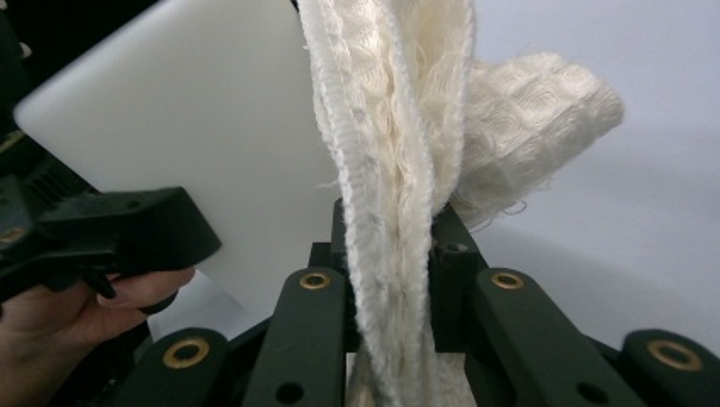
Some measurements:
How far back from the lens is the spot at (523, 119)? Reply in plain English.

From the viewpoint of this photo, the spot at (523, 119) is 103 mm away.

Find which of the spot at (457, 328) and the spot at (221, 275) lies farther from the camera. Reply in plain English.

When the spot at (457, 328) and the spot at (221, 275) are compared by camera distance, the farther is the spot at (221, 275).

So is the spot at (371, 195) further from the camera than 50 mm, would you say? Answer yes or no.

yes

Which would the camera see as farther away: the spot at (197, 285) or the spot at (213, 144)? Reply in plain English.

From the camera's viewpoint, the farther of the spot at (197, 285) and the spot at (213, 144) is the spot at (197, 285).

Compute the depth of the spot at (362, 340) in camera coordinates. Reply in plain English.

In camera coordinates, the spot at (362, 340) has a depth of 75 mm.

